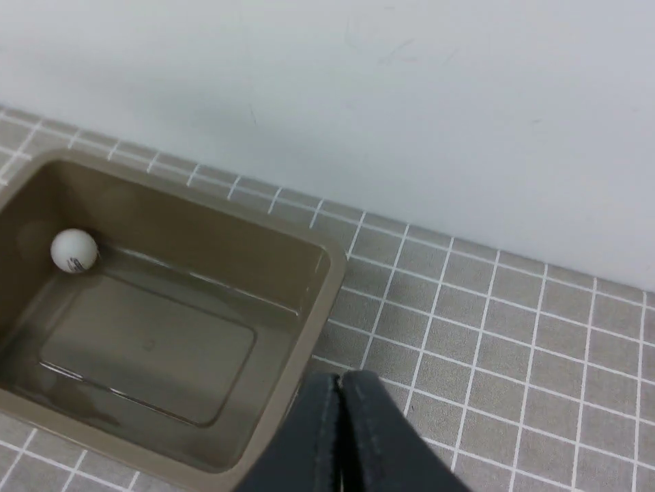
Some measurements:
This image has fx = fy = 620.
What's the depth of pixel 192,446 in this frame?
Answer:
503 millimeters.
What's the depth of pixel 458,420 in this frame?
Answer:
528 millimeters.
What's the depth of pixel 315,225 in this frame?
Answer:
643 millimeters.
